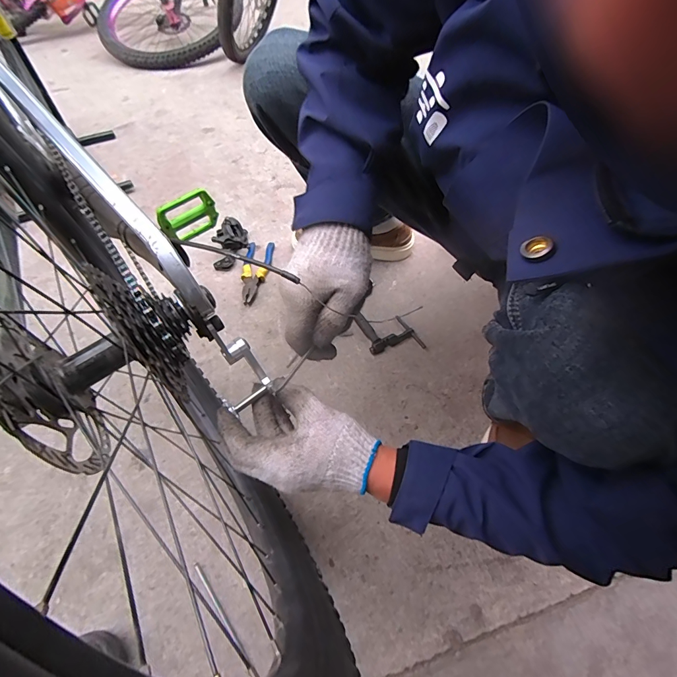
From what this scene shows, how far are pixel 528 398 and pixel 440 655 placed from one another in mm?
402

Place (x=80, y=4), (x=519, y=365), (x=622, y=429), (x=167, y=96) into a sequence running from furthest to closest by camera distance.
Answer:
(x=80, y=4)
(x=167, y=96)
(x=519, y=365)
(x=622, y=429)

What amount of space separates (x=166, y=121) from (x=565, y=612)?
1.66 m

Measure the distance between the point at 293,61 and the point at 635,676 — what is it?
2.717 feet

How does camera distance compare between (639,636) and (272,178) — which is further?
(272,178)

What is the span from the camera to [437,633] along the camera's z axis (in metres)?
0.47

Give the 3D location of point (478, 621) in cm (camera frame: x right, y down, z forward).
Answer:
(17.6, 35.8, 47.6)

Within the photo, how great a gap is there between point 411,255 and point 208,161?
746 millimetres

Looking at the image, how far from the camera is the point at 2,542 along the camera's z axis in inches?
21.06

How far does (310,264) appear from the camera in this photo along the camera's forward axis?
1.152 feet

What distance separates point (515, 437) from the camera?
1.736 feet

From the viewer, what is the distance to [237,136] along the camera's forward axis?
1256mm

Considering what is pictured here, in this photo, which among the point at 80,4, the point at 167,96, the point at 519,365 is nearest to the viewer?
the point at 519,365

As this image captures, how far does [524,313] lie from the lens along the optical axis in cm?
25.6

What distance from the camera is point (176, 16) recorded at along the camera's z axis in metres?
1.71

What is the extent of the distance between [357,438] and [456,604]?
0.30 m

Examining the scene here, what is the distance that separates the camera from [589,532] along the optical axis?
29.6 centimetres

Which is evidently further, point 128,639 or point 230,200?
point 230,200

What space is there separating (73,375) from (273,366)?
41.3 centimetres

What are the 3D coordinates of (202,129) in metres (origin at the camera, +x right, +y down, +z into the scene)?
(-0.461, -0.710, 1.280)

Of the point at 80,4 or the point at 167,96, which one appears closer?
the point at 167,96

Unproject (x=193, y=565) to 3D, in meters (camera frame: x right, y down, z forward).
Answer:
(-0.198, 0.311, 0.515)

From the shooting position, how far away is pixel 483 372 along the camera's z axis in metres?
0.69
